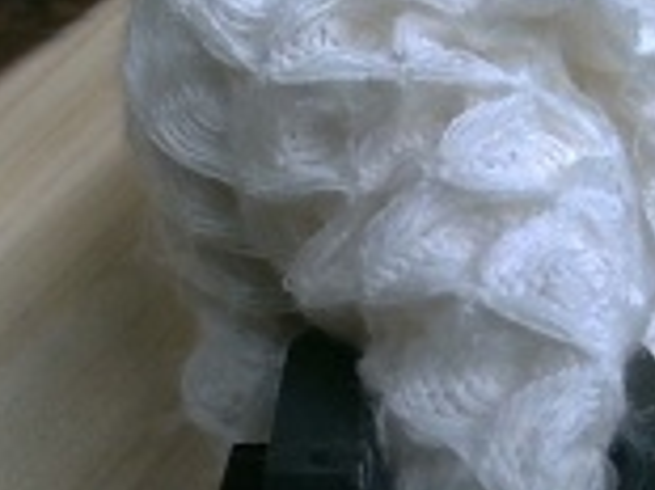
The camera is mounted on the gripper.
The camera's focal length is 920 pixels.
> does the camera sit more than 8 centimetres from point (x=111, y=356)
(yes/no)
yes
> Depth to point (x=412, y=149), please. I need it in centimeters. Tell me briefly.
The depth at point (x=412, y=149) is 7.6 centimetres.
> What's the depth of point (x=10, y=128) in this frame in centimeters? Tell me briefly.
Point (x=10, y=128) sits 15.2 centimetres from the camera.
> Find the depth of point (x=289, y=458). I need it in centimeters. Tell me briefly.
Measured from the camera, point (x=289, y=458) is 7.4 centimetres away.
